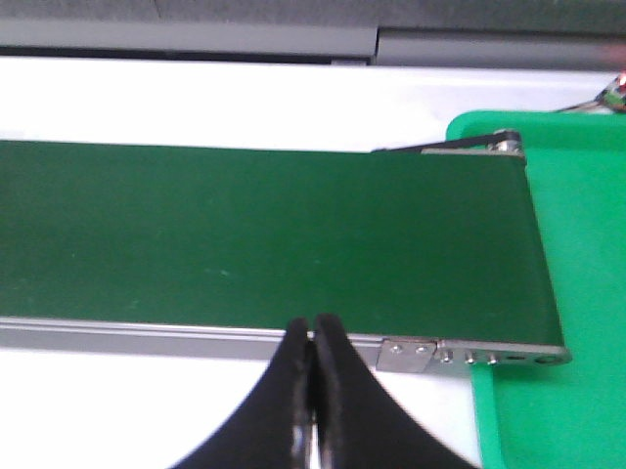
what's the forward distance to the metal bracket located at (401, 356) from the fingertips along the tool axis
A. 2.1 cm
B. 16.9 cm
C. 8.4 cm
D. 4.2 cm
B. 16.9 cm
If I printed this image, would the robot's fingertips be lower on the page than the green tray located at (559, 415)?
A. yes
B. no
B. no
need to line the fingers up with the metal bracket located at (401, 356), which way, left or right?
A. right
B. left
A. right
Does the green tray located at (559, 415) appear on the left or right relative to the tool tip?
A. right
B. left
A. right
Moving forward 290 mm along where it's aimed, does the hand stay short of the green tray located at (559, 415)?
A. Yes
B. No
B. No
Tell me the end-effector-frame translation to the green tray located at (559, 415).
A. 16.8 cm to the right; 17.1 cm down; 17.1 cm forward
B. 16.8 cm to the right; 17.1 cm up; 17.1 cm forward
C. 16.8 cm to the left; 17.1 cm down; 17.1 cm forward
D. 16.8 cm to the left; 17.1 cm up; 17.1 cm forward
A. 16.8 cm to the right; 17.1 cm down; 17.1 cm forward
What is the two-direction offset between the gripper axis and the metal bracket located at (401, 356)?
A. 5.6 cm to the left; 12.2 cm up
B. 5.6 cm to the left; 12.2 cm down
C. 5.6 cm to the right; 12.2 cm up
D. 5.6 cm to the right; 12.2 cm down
D. 5.6 cm to the right; 12.2 cm down
